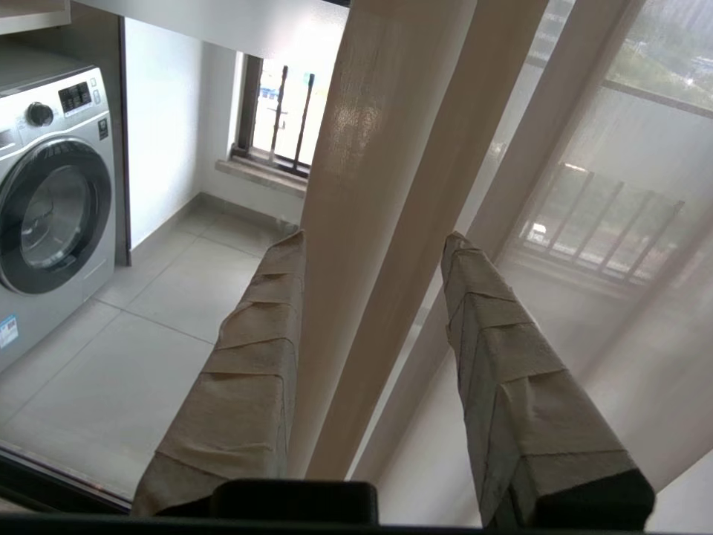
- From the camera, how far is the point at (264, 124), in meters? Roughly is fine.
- approx. 2.3 m
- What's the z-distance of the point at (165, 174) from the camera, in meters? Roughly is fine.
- approx. 2.0 m
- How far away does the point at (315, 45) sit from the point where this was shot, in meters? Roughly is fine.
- approx. 0.5 m
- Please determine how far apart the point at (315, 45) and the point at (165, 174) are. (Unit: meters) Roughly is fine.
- approx. 1.7 m
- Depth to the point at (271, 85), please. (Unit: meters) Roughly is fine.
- approx. 2.2 m
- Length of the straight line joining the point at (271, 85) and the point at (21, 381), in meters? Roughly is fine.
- approx. 1.6 m
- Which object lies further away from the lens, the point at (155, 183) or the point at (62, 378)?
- the point at (155, 183)
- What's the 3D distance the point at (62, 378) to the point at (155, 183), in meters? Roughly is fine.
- approx. 0.8 m
